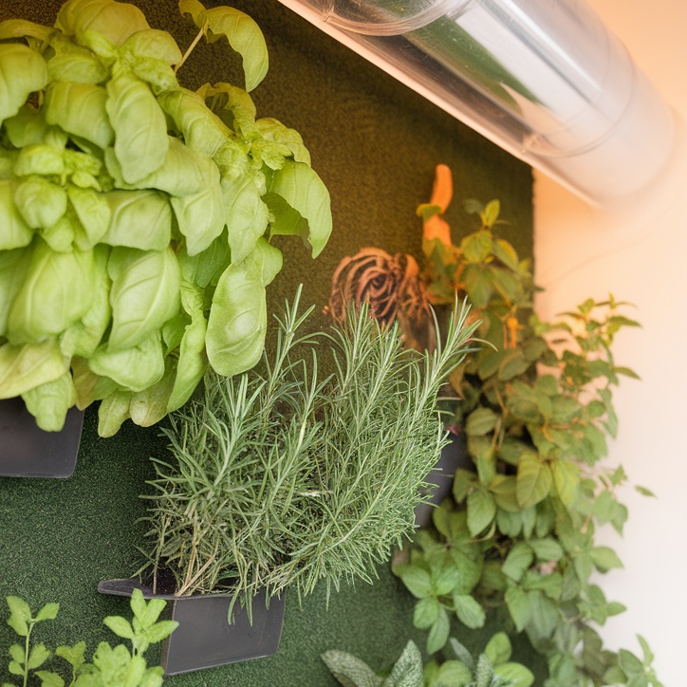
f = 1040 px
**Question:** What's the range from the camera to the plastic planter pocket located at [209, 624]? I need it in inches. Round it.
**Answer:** 24 in

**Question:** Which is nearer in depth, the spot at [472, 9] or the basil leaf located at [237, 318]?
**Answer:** The basil leaf located at [237, 318]

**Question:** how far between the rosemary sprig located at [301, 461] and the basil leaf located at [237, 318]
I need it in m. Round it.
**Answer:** 0.11 m

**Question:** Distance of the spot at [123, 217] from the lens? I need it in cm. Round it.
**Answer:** 48 cm

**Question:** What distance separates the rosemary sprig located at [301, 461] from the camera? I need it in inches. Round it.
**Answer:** 24 in

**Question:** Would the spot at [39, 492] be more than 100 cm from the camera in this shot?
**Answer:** No

